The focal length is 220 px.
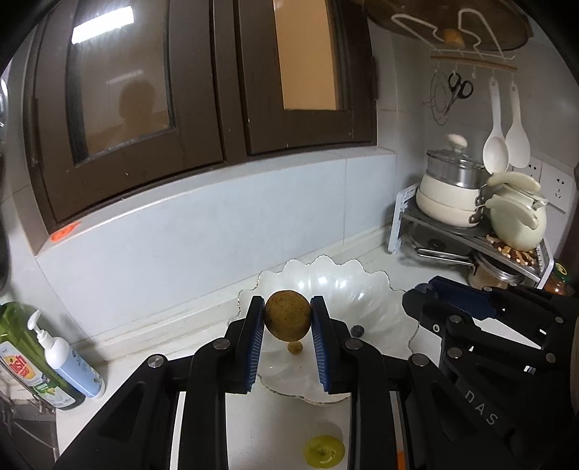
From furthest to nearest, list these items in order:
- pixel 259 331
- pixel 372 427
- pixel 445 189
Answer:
pixel 445 189
pixel 259 331
pixel 372 427

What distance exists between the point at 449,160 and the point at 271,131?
1.183 feet

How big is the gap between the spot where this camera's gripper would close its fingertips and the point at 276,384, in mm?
180

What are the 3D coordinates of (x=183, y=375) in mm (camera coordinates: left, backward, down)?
(37, -63, 46)

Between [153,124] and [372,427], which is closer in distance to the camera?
[372,427]

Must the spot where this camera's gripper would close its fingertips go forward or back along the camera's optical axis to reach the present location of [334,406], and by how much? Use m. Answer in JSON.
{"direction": "forward", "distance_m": 0.115}

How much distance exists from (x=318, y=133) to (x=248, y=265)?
12.06 inches

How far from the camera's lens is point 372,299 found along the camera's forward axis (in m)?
0.37

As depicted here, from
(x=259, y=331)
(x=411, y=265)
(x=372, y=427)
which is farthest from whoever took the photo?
(x=411, y=265)

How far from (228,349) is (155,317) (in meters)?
0.35

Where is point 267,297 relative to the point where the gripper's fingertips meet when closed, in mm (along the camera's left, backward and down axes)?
(34, -261, 58)

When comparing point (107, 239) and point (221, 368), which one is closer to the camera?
point (221, 368)

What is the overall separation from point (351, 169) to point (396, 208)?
14.1cm

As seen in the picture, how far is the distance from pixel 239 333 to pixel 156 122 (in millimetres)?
360

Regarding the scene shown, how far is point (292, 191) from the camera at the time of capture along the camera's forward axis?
1.238ft

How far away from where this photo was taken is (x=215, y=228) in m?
0.33

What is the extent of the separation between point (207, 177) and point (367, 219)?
1.258 feet

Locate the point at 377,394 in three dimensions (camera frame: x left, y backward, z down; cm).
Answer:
(-2.6, -5.0, 4.3)

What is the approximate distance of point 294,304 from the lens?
109 millimetres

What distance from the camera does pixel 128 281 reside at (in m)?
0.29

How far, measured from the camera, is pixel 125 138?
10.21 inches

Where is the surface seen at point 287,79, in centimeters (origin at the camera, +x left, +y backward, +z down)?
(-0.1, -34.7, -32.4)

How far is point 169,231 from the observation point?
0.29 m

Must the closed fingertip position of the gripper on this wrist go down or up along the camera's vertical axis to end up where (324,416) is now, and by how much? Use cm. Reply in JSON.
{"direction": "down", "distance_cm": 19.9}

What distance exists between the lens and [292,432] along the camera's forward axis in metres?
0.22

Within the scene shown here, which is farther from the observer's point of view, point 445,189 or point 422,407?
point 445,189

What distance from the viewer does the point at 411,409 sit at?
47mm
